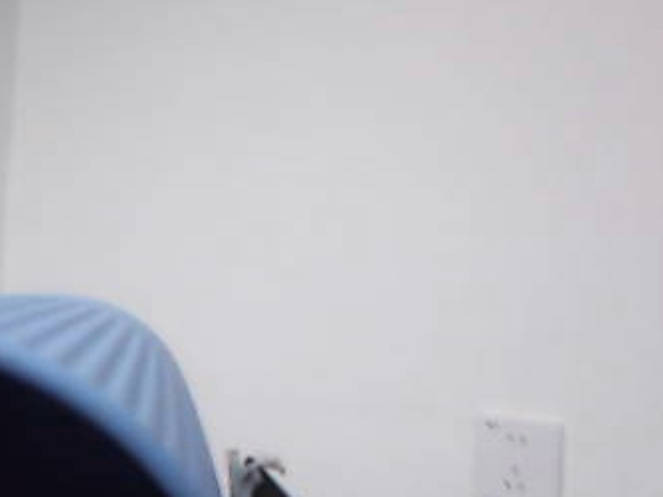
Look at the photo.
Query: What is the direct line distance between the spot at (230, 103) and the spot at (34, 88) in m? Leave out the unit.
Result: 0.44
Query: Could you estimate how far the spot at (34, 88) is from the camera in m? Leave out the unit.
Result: 1.45
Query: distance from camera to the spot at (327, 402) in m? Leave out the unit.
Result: 1.05
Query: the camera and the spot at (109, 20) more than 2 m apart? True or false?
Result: False
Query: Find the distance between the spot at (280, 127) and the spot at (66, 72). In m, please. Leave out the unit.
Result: 0.46
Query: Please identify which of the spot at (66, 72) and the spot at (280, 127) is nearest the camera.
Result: spot at (280, 127)
